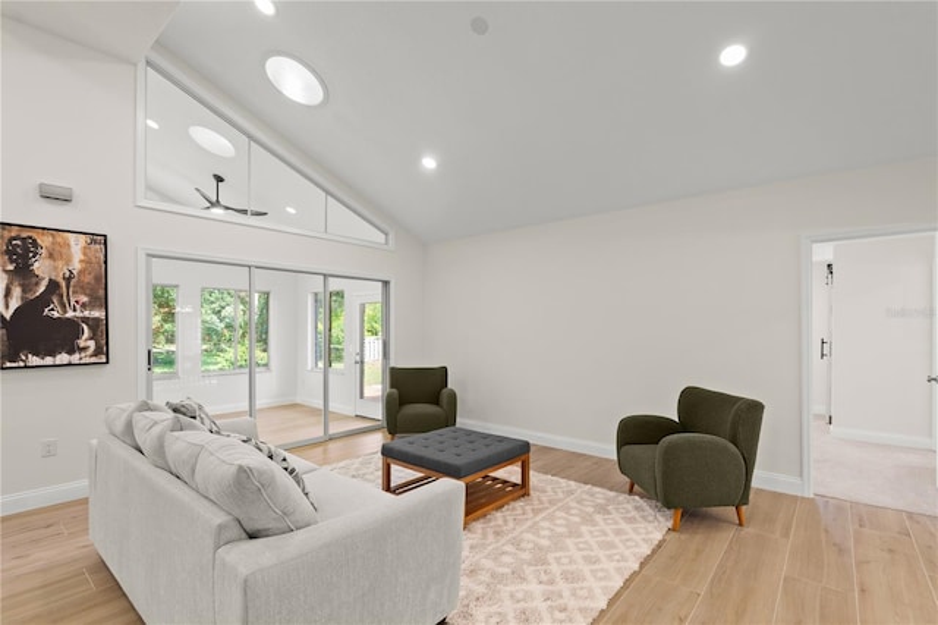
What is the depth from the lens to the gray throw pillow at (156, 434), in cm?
206.6
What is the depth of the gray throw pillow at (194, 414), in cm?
243.9
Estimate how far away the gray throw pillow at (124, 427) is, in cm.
236.7
